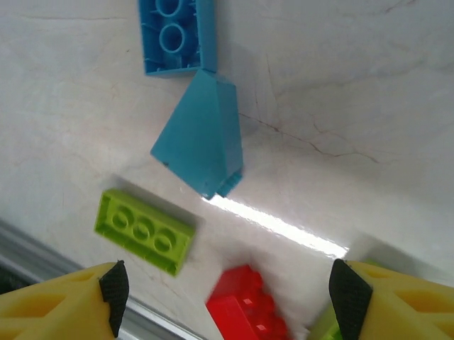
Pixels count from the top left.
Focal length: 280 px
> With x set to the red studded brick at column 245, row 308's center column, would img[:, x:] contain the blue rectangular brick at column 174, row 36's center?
no
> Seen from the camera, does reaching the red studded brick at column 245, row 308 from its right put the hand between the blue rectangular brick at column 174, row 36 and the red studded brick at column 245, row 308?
no
